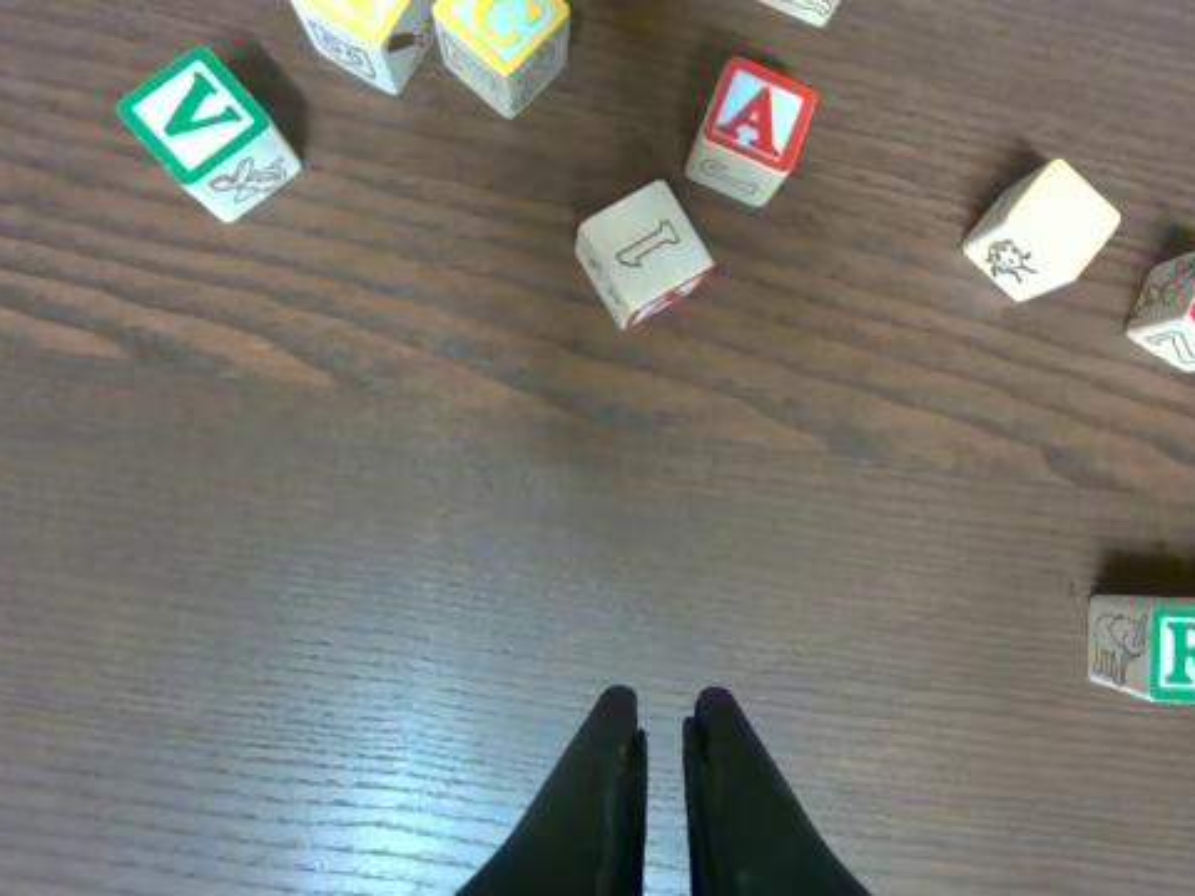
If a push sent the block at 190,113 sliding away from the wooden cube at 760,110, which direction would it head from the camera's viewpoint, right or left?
left
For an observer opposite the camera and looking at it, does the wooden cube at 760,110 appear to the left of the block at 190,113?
yes
